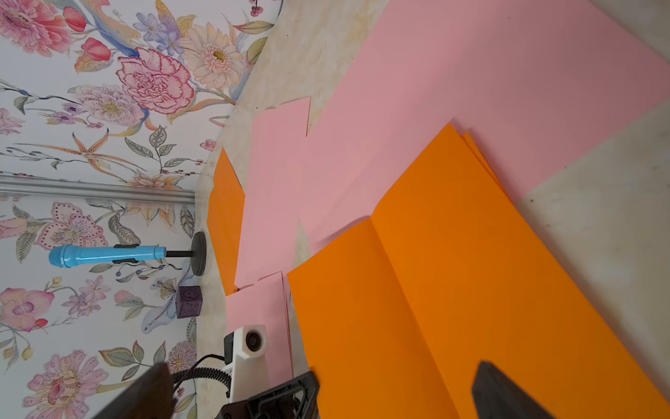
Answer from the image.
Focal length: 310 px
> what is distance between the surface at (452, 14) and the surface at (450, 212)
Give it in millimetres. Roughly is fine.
139
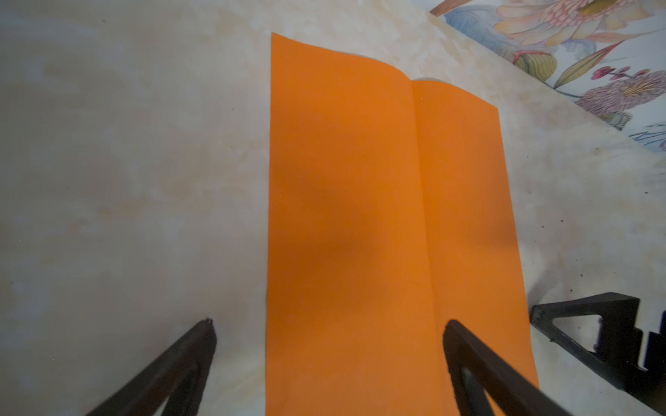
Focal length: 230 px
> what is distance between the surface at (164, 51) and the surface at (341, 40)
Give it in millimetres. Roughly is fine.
100
